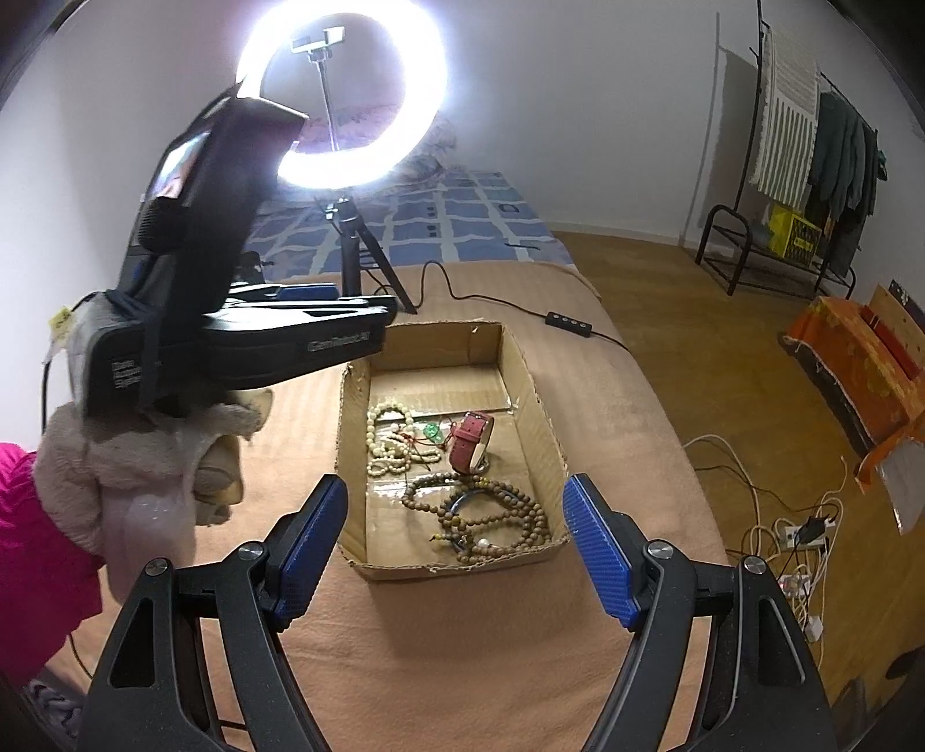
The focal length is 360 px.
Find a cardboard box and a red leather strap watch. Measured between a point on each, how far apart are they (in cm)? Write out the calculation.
Cardboard box: at (444, 369), depth ≈ 42.7 cm
Red leather strap watch: at (470, 437), depth ≈ 29.0 cm
Gap in the image plane ≈ 6.6 cm
Depth gap = 42.7 − 29.0 = 13.7 cm
Total distance = √(gap in the image plane² + depth gap²) = √(6.6² + 13.7²) = 15.2 cm
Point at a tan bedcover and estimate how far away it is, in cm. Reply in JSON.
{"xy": [509, 659], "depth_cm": 21.0}
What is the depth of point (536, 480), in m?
0.312
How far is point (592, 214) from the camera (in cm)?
159.0
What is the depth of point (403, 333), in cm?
39.6
